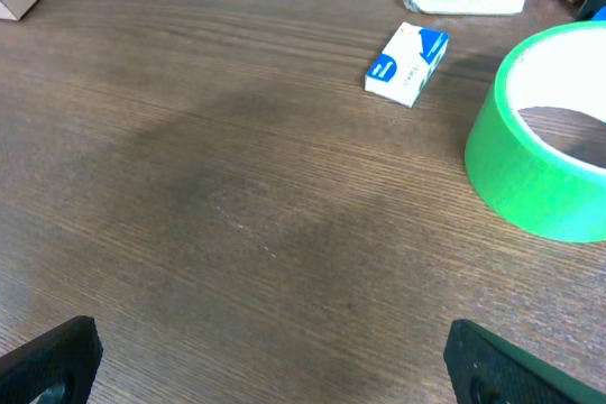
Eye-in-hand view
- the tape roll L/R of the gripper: Right
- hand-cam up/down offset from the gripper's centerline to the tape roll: 1.1 centimeters up
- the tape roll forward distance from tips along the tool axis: 6.5 centimeters
